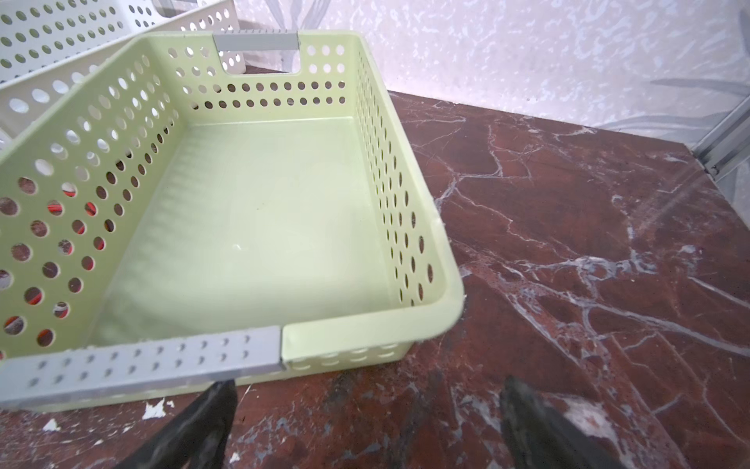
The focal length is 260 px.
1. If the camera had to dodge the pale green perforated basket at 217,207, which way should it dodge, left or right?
right
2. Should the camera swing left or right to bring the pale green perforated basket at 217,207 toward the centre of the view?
left
